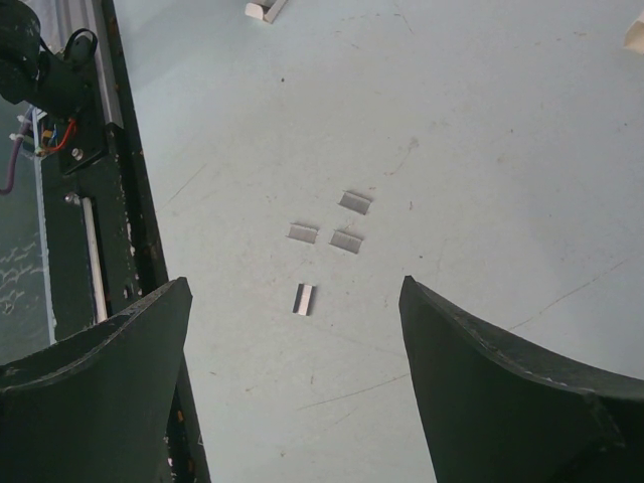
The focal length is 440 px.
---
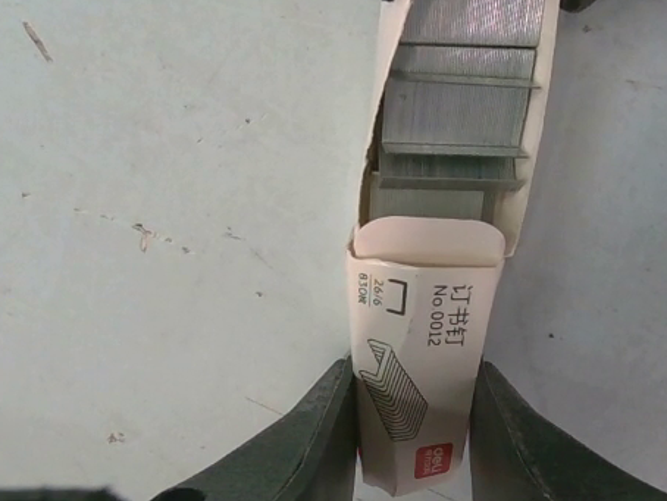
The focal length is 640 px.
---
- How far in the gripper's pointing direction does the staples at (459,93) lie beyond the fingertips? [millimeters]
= 15
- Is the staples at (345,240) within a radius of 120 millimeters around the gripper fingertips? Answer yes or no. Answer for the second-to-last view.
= no
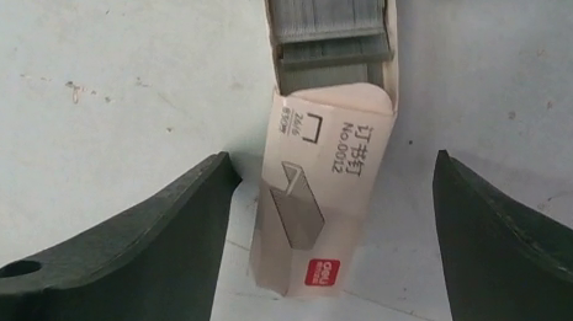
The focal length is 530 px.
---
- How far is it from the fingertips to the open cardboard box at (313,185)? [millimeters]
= 20
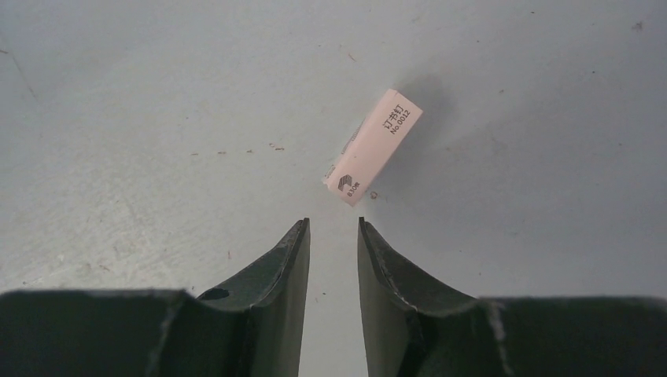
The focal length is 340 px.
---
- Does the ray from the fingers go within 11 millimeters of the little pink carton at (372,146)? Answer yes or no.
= no
